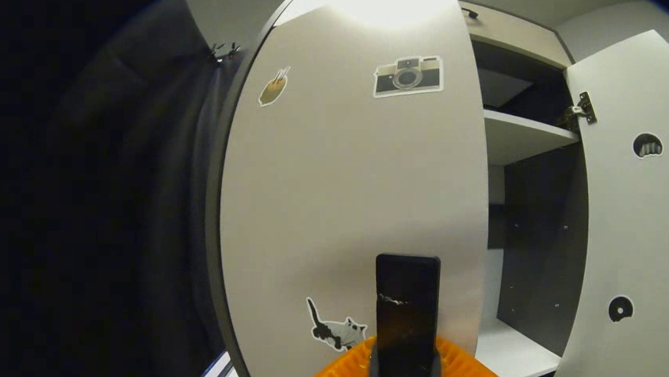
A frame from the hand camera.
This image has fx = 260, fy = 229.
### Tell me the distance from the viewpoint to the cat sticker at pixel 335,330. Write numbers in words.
One hundred thirty-three millimetres

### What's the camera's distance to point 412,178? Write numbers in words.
One hundred thirty-two millimetres

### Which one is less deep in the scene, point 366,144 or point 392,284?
Point 392,284

